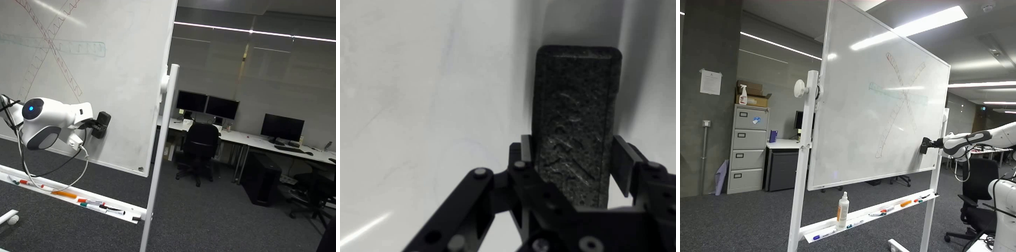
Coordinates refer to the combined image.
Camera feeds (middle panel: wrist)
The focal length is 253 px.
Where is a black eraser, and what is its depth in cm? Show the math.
Location: (576, 97)
Edge pixels: (531, 122), (612, 128)
Span in the image = sqrt((612 - 531)^2 + (128 - 122)^2) = 81 px
Actual span: about 4.9 cm
Depth = focal length * actual span / span in the image = 253 * 4.9 / 81 = 15.3 cm
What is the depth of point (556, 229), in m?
0.078
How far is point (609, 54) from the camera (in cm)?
14.9
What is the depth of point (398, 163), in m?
0.210
